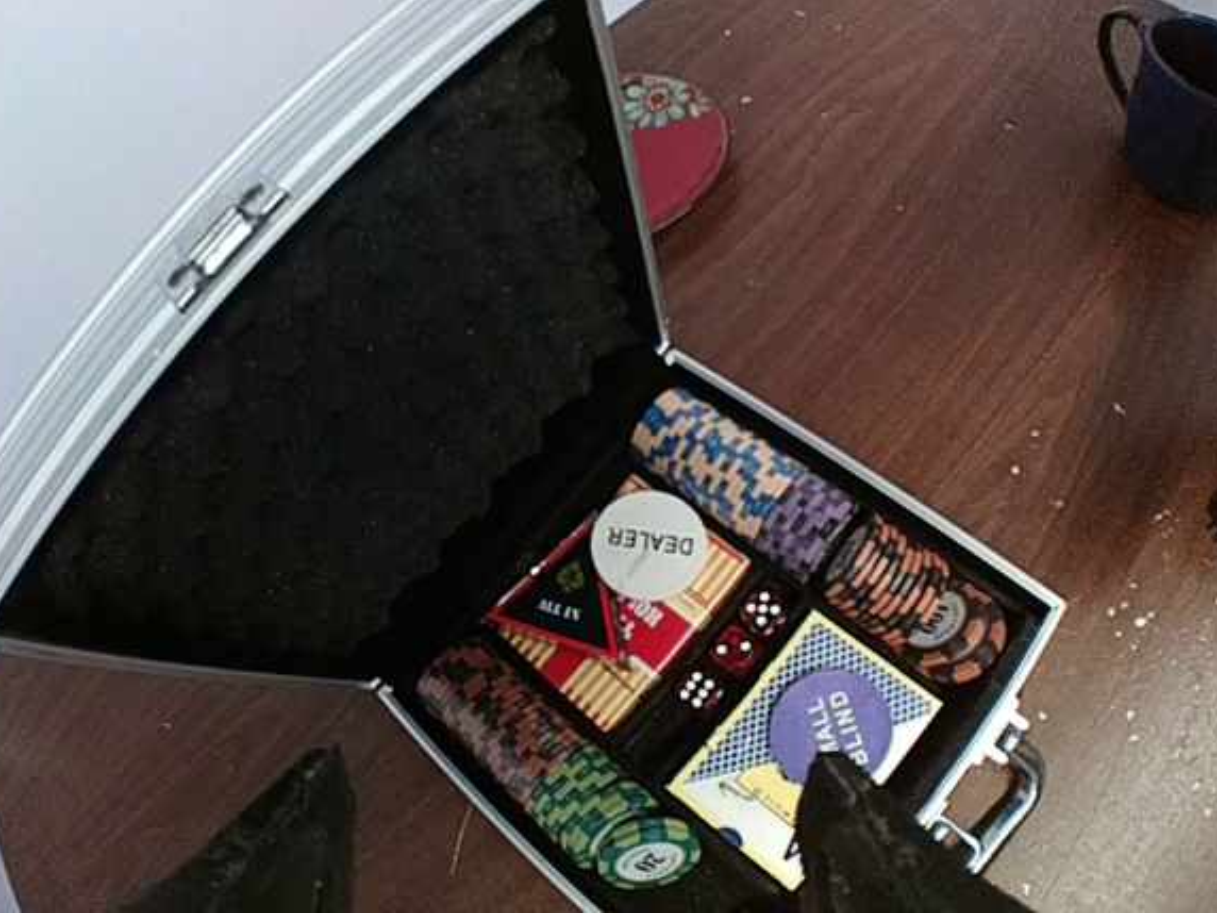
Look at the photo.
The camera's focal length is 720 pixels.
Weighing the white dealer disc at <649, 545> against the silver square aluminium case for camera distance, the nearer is the silver square aluminium case.
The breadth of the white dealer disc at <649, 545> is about 0.047 m.
